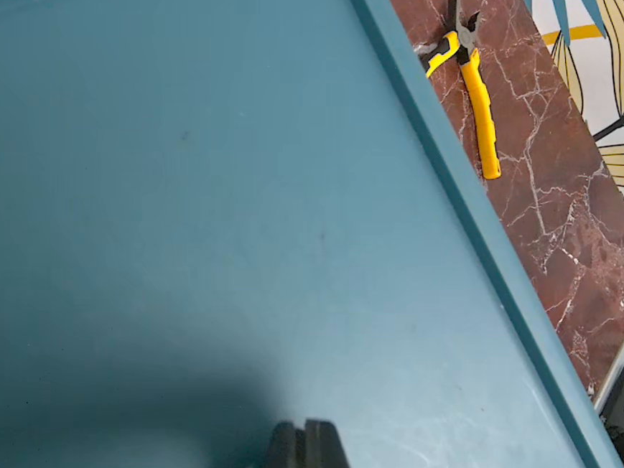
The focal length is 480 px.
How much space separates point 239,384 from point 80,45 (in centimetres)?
7.9

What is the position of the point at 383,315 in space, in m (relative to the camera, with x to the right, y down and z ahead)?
(0.018, 0.018, 0.124)

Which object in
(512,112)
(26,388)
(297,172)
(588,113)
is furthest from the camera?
(588,113)

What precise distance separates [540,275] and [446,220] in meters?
0.424

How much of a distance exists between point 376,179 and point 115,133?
65 mm

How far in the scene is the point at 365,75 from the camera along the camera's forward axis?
12.9 centimetres

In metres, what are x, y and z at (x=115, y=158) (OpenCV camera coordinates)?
(-0.044, -0.016, 0.106)

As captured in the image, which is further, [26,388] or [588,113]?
[588,113]

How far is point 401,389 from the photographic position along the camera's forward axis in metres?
0.124

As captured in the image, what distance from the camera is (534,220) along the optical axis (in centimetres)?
51.4

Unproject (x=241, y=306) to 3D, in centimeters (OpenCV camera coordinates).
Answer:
(-1.6, 1.5, 11.3)

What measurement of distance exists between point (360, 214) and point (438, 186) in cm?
2.5

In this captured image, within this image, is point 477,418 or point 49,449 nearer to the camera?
point 49,449

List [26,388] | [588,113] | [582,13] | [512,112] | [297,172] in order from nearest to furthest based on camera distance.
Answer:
[26,388] → [297,172] → [512,112] → [582,13] → [588,113]

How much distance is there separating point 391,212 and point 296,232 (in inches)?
1.06

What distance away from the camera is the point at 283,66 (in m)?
0.120

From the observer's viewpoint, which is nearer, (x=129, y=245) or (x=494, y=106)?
(x=129, y=245)

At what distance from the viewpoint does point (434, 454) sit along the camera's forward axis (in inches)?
4.91

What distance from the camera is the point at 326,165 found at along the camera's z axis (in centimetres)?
12.3

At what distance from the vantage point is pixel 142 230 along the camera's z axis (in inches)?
4.21

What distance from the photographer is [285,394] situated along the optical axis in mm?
113

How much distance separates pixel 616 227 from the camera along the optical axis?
0.593m

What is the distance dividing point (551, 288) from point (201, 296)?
1.601 feet
